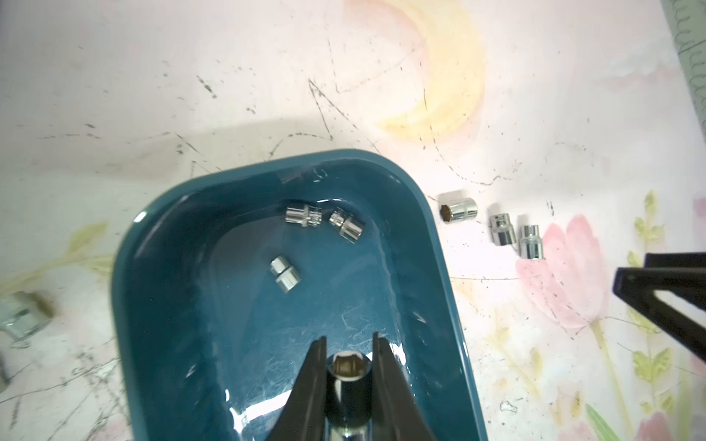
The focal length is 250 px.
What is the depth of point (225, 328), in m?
0.18
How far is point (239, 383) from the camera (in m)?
0.17
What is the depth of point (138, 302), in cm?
12.2
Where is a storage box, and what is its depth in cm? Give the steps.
Location: (160, 305)
Edges: (118, 343), (451, 288)
Size in the image = √((451 − 118)² + (343 − 288)²) = 338 px
True size ≈ 16.8 cm
Distance from the camera = focal length × true size / size in the image = 250 × 16.8 / 338 = 12.4 cm
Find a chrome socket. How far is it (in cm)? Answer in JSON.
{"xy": [348, 372], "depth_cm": 7.9}
